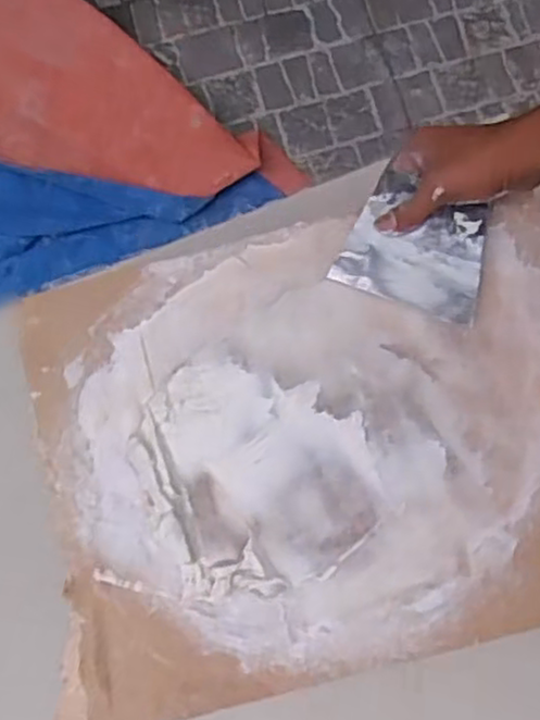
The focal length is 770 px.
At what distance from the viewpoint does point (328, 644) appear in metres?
0.58

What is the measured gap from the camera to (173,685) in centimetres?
58.9

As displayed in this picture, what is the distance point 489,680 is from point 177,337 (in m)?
0.46

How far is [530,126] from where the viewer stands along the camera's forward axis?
0.49 m

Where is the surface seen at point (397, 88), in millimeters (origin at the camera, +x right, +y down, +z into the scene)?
(144, -306, 841)

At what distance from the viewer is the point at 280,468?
1.920 ft

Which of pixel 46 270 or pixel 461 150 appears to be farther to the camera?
pixel 46 270

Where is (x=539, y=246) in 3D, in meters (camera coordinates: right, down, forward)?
(0.204, -0.086, 0.575)

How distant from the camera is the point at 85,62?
81.3 centimetres

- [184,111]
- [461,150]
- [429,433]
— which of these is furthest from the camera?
[184,111]

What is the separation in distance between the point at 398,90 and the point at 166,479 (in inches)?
20.28

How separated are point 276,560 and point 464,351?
0.20m

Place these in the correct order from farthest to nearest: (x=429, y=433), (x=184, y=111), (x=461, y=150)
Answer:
(x=184, y=111)
(x=429, y=433)
(x=461, y=150)

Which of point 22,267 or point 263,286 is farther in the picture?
point 22,267

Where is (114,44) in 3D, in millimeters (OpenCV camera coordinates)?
(-168, -342, 806)

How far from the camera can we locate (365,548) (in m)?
0.58

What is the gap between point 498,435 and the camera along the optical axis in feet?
1.88

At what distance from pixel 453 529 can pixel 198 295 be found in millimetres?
253

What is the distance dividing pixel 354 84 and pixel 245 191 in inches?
7.11

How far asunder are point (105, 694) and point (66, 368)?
9.20 inches

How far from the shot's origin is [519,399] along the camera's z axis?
57.2cm

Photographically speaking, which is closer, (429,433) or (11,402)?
(429,433)

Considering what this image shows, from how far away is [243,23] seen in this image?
851mm
